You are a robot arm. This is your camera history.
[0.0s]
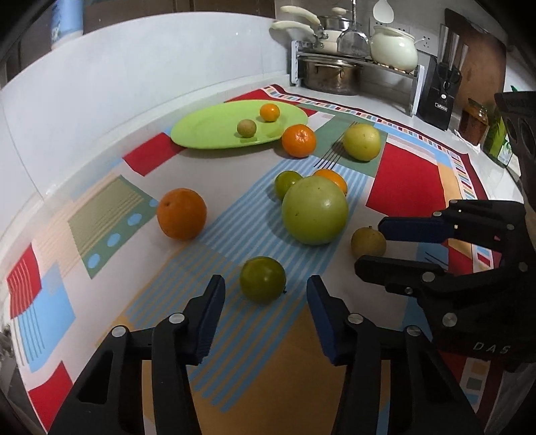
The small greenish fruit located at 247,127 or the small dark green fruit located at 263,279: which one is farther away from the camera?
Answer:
the small greenish fruit
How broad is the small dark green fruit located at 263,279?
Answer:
2.7 cm
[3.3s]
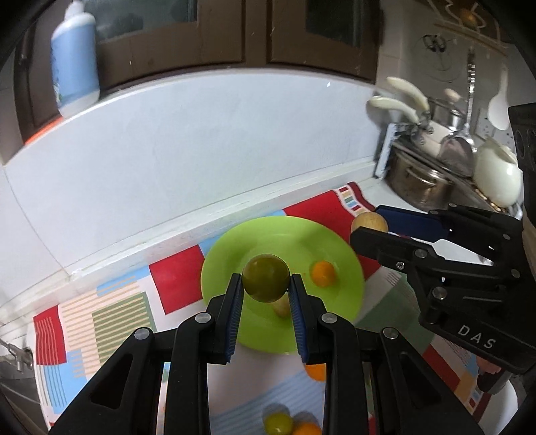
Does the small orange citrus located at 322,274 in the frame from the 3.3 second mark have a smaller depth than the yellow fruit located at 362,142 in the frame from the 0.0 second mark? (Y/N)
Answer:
N
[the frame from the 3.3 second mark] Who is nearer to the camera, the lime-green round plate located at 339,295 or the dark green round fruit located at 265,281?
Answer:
the dark green round fruit
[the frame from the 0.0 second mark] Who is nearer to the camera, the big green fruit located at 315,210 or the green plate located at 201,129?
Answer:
the big green fruit
